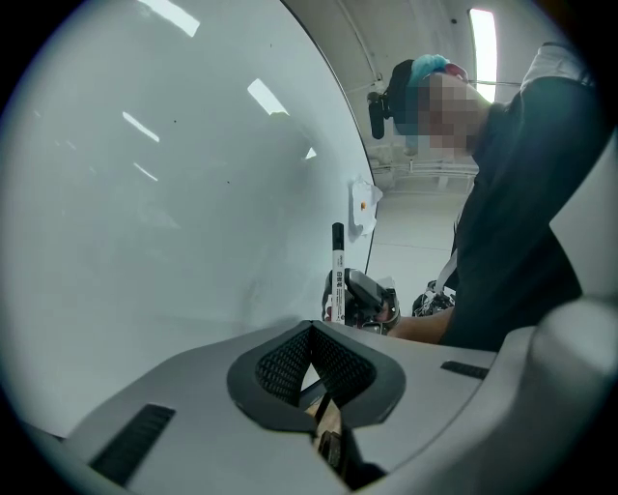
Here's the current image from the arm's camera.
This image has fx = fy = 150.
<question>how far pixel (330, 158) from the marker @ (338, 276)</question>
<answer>Around 291mm.</answer>
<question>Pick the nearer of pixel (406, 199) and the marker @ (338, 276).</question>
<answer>The marker @ (338, 276).</answer>
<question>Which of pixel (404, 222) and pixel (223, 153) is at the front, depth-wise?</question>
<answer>Pixel (223, 153).</answer>
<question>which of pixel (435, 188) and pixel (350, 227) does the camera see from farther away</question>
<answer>Pixel (435, 188).</answer>
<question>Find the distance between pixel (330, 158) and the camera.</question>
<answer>Around 317mm.</answer>
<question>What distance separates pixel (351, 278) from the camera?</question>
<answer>Around 177mm.</answer>
